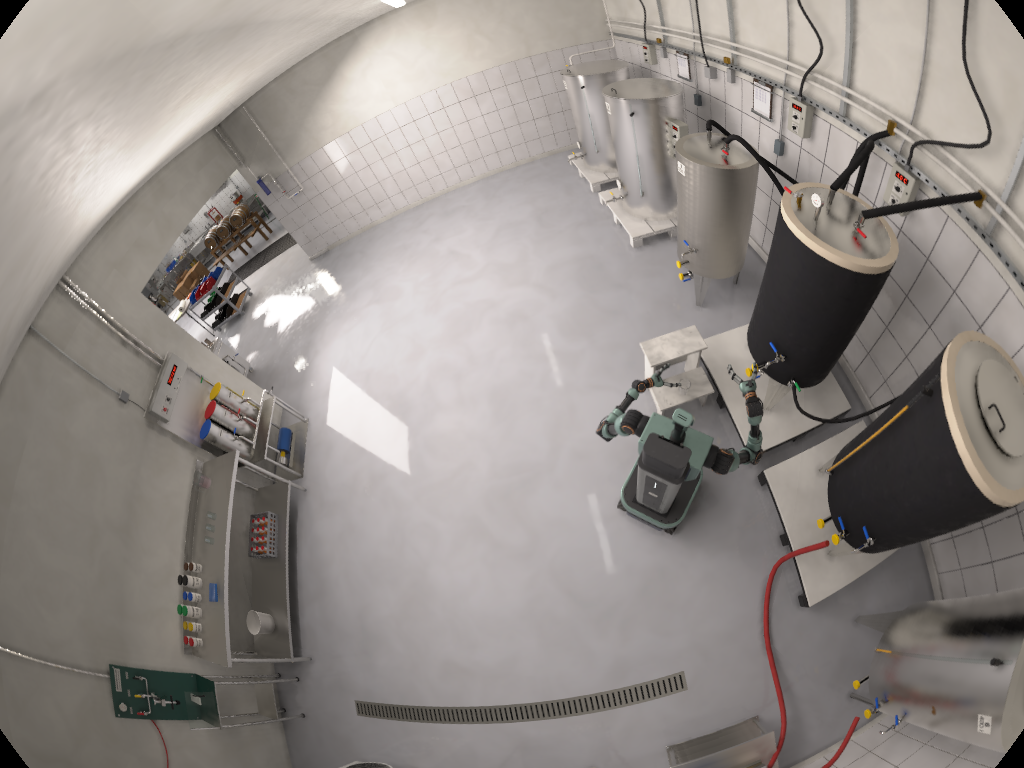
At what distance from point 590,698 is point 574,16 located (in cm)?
677.2

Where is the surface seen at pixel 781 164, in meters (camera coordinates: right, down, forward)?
(2.096, -1.707, 1.999)

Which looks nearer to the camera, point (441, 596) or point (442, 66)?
point (441, 596)

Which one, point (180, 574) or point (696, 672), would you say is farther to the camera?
point (180, 574)

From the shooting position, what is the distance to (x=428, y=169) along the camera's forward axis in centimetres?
471.3

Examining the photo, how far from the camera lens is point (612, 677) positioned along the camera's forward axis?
1.708m

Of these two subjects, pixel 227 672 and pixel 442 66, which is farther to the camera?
pixel 442 66

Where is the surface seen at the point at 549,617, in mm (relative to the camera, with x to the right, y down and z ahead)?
(237, 1475, 2026)

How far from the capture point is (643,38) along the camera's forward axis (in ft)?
8.856

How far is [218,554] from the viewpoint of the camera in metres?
1.928

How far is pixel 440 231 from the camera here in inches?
178.53

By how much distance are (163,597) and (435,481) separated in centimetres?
251.1

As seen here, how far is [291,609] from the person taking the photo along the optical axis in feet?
8.201

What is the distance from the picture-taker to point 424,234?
4.626m

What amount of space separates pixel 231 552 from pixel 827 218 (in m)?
4.670

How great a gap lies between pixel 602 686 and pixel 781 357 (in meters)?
2.174

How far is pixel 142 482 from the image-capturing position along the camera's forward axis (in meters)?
1.795

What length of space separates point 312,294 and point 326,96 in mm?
2883

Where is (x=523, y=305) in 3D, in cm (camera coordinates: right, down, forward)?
(10.7, -72.7, 339.5)

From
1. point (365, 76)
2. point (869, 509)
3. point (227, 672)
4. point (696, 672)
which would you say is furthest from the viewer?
point (365, 76)

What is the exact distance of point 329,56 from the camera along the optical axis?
9.710 ft

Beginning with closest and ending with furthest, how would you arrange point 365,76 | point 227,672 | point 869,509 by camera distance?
point 869,509 → point 227,672 → point 365,76

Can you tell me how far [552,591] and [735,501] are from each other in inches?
51.75
